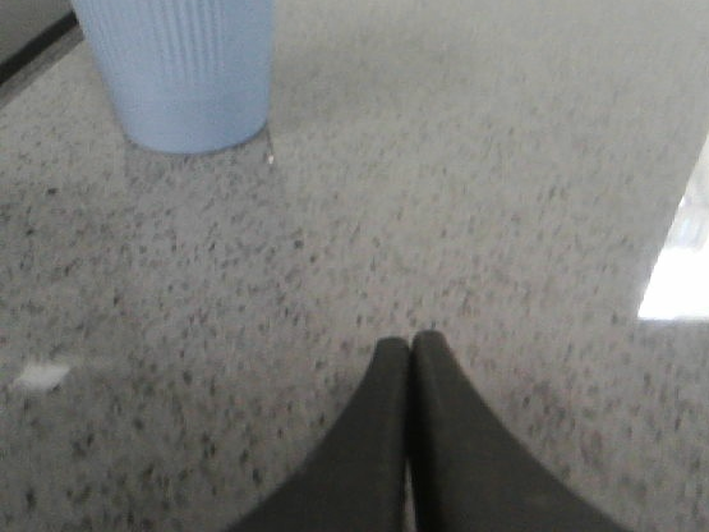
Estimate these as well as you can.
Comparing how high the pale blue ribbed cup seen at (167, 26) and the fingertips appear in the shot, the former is higher.
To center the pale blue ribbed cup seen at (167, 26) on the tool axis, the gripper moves 7.9 centimetres to the left and 5.5 centimetres up.
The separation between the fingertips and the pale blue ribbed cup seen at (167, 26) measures 15.1 centimetres.
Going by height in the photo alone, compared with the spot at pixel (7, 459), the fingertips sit higher.
